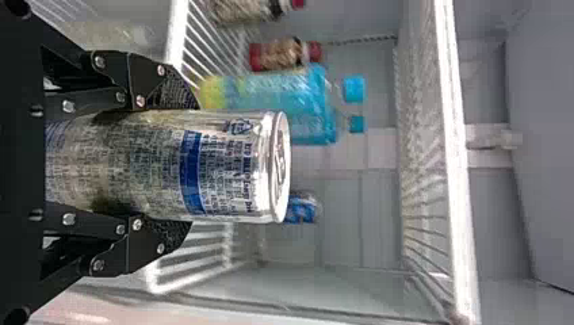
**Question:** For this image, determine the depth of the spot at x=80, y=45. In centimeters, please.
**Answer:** 46.8 cm

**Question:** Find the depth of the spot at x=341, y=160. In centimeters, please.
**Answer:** 60.5 cm

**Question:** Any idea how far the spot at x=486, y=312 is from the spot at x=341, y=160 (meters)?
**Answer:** 0.349 m

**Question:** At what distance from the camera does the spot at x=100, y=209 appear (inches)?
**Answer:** 5.1 in

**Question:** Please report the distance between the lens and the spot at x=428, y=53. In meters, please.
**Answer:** 0.331 m

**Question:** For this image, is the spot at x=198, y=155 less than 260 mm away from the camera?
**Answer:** yep

